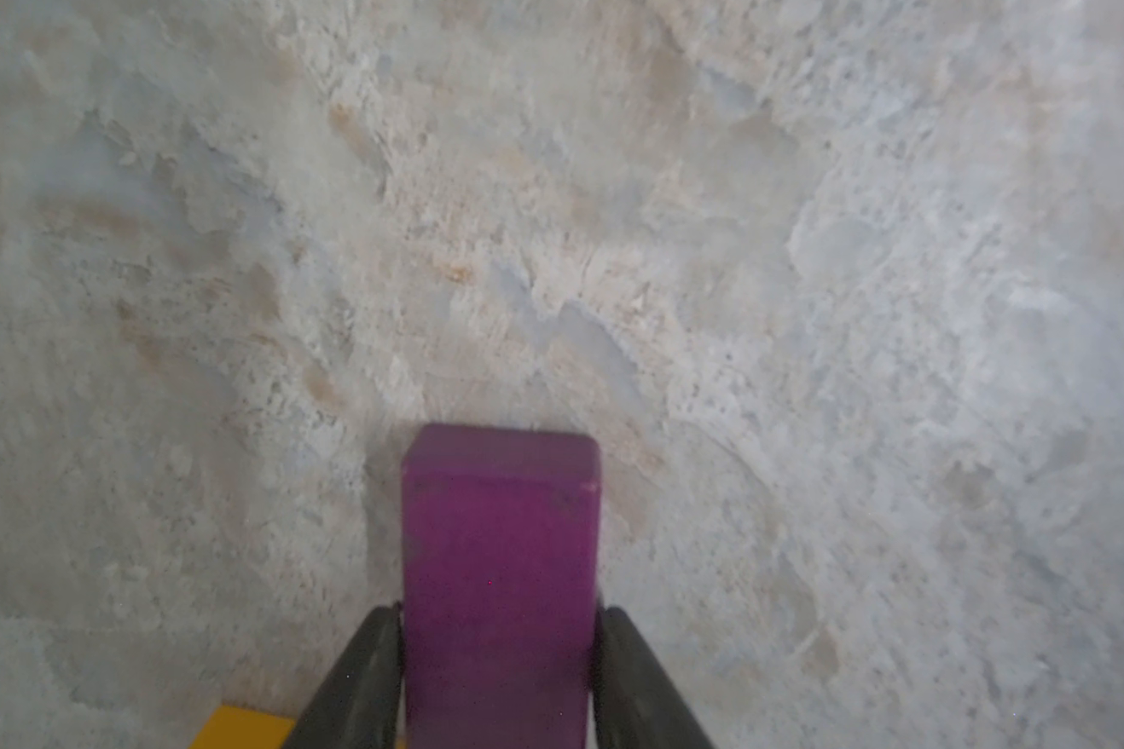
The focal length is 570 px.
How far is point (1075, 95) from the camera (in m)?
0.075
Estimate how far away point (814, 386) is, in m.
0.086
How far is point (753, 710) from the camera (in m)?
0.096
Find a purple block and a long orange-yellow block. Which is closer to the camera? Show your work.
Purple block: at (502, 492), depth ≈ 7.9 cm
Long orange-yellow block: at (235, 743), depth ≈ 10.3 cm
Depths: 7.9 < 10.3
Closer: purple block
